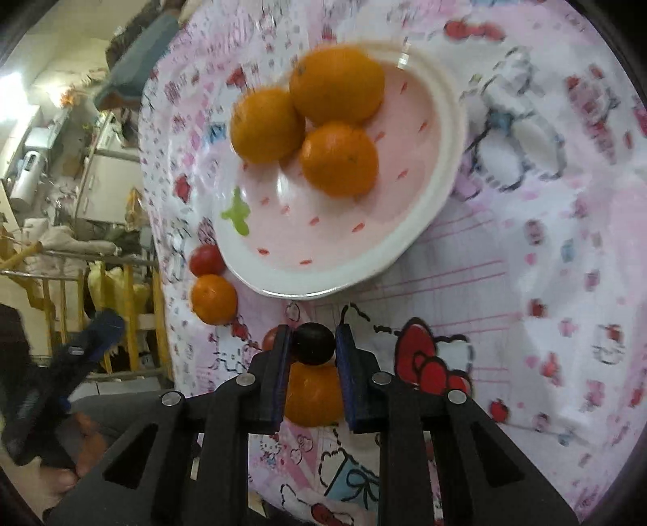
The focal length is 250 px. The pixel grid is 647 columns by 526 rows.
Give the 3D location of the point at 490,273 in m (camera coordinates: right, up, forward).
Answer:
(0.076, -0.002, 0.088)

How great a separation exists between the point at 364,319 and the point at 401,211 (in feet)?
0.205

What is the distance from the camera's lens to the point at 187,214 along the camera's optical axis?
0.250 metres

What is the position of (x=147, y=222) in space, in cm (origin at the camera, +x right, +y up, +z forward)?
(-135.4, 38.4, 168.2)

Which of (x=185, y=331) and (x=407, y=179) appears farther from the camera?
(x=185, y=331)

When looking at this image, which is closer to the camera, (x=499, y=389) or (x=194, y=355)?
(x=499, y=389)

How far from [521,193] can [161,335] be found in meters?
1.581

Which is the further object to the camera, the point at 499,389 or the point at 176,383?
the point at 176,383

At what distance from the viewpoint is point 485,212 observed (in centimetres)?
9.1

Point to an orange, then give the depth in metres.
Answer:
(313, 395), 0.122 metres

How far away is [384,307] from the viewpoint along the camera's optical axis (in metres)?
0.129

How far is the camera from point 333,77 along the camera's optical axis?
110mm

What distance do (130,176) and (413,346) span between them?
2771mm

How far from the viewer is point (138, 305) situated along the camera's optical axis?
141.4 centimetres

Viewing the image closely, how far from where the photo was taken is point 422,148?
0.115 m

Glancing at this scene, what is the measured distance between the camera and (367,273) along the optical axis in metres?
0.106

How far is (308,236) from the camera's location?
164 millimetres

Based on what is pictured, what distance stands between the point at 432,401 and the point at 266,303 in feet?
0.458

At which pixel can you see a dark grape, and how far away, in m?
(314,344), 0.119 m
